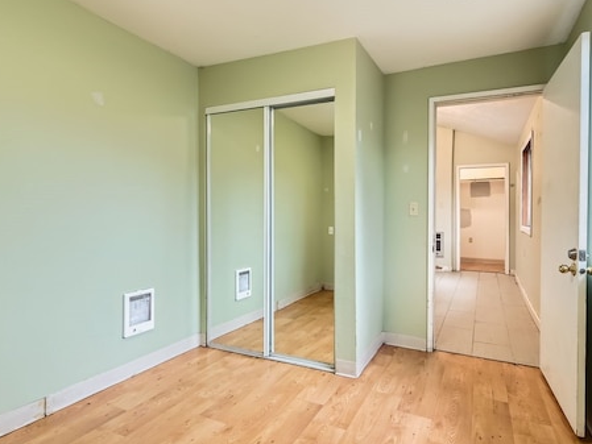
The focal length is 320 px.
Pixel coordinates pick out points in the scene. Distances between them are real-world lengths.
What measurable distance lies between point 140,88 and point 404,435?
2892 mm

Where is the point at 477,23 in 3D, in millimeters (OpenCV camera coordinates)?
(1223, -1328, 1952)

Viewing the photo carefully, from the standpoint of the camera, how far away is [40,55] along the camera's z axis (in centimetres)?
205

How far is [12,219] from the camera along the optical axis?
1.95 meters

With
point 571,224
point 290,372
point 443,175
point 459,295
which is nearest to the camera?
point 571,224

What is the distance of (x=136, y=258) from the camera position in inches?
99.8

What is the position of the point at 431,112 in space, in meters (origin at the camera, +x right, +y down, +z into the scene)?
(1.19, -0.95, 2.59)

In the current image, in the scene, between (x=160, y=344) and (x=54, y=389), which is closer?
(x=54, y=389)

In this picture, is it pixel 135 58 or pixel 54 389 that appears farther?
pixel 135 58

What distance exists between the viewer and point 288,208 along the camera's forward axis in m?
3.29

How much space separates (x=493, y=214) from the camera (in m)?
7.63

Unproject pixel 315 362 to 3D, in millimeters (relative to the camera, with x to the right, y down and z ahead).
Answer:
(181, 1112, 2496)

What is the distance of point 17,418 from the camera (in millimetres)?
1970

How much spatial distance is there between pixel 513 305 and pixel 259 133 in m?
3.78

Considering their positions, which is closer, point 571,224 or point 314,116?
point 571,224

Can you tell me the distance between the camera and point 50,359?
2.10 m

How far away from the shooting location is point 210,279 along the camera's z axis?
9.94 ft

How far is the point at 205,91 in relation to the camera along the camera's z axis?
2.96 metres

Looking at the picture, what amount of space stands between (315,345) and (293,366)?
335 mm

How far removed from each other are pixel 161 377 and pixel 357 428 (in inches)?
59.2

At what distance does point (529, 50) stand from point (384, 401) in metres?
2.77

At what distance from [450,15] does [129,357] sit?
3219 millimetres

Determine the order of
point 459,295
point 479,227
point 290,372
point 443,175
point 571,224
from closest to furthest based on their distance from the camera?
1. point 571,224
2. point 290,372
3. point 459,295
4. point 443,175
5. point 479,227
